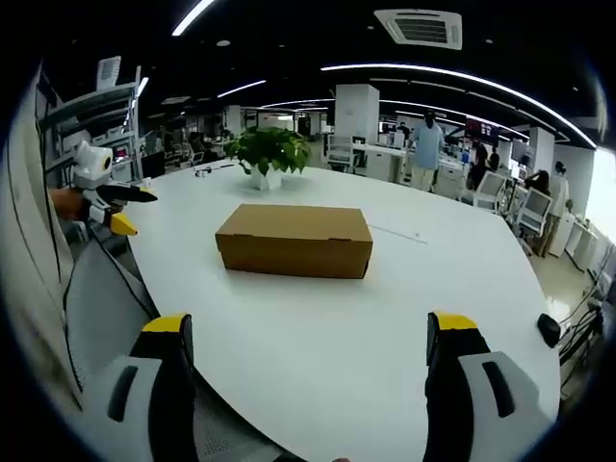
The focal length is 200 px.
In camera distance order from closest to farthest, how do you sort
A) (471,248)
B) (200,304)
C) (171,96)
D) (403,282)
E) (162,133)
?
(200,304)
(403,282)
(471,248)
(171,96)
(162,133)

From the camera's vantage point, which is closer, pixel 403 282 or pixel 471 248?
pixel 403 282

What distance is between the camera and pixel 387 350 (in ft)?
0.805

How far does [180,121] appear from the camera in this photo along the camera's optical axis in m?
4.916

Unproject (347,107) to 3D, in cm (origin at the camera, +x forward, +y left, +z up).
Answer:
(509.7, -113.2, 351.0)

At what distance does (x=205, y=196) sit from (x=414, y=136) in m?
2.690

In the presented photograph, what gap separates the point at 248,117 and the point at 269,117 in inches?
28.93

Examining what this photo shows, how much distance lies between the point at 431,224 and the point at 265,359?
0.654m

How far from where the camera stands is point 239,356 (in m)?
0.235

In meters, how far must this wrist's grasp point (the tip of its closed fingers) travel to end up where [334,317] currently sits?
0.207

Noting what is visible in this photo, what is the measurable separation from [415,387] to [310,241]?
297 mm

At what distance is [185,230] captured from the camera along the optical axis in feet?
1.836

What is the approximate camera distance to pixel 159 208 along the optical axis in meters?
0.738

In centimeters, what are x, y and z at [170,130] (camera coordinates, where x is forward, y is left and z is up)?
(479.6, 438.9, 309.5)

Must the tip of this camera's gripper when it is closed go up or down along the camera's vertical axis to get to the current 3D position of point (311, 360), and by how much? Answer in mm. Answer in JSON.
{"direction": "down", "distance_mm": 129}

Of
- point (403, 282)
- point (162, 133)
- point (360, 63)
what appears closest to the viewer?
point (403, 282)

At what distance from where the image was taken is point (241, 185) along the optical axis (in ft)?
3.224

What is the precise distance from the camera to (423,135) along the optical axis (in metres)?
2.185

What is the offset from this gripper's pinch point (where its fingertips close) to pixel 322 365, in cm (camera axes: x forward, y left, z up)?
(10.4, -0.8, -13.3)

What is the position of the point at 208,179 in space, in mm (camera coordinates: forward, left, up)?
(1142, 633, 304)

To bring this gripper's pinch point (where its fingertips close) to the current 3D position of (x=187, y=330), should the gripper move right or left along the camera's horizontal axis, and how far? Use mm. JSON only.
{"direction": "left", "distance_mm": 76}

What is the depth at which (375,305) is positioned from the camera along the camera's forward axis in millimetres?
330

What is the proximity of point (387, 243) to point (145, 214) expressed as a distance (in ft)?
3.105

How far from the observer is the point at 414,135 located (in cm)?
233.2

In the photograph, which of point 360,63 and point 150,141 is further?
point 150,141

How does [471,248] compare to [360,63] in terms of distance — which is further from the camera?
[360,63]

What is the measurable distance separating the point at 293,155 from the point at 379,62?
3.875m
